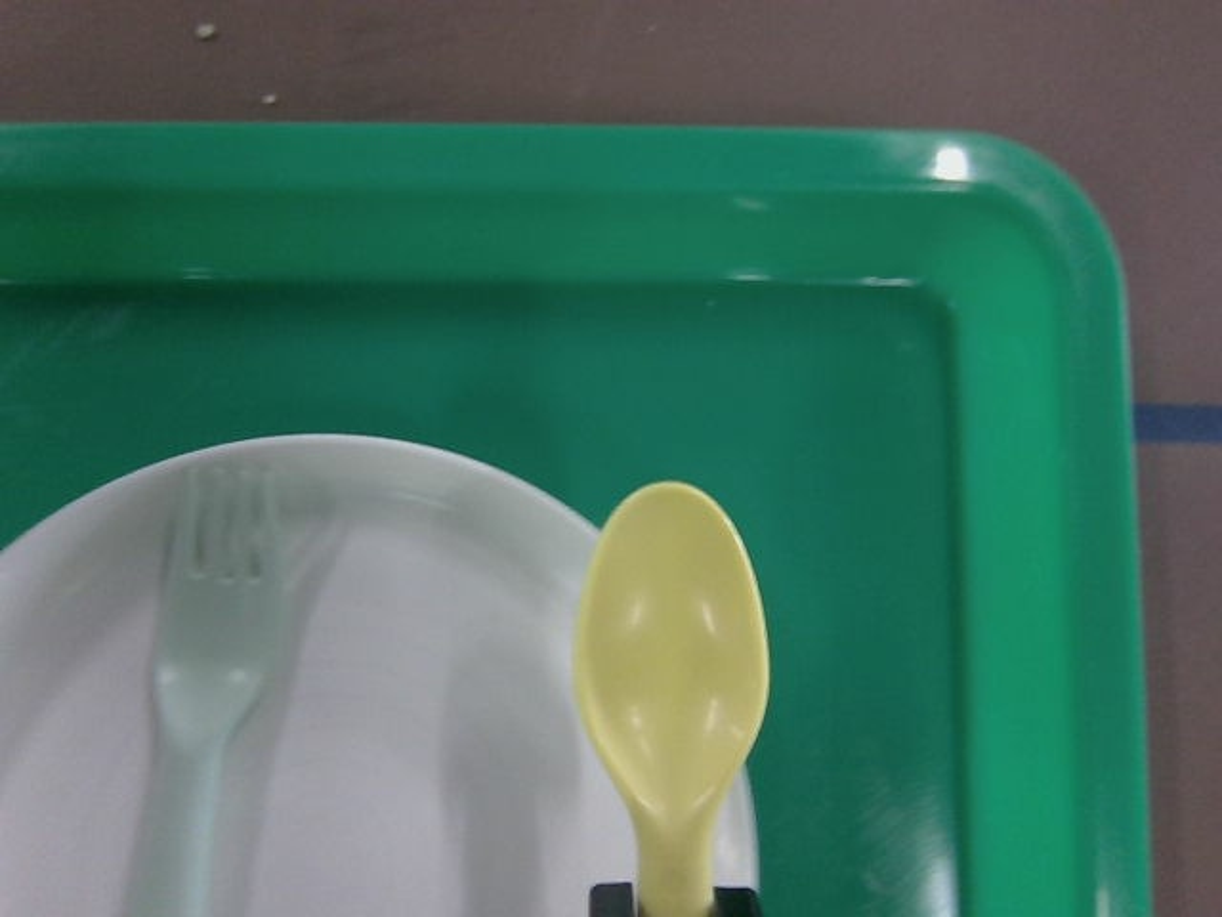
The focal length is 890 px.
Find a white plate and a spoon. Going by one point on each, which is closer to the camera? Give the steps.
White plate: at (417, 774), depth: about 18.7 cm
Spoon: at (673, 640), depth: about 14.7 cm
Comparison: 14.7 < 18.7
Closer to the camera: spoon
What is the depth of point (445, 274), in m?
0.191
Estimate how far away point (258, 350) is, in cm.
19.5
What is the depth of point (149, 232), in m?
0.179
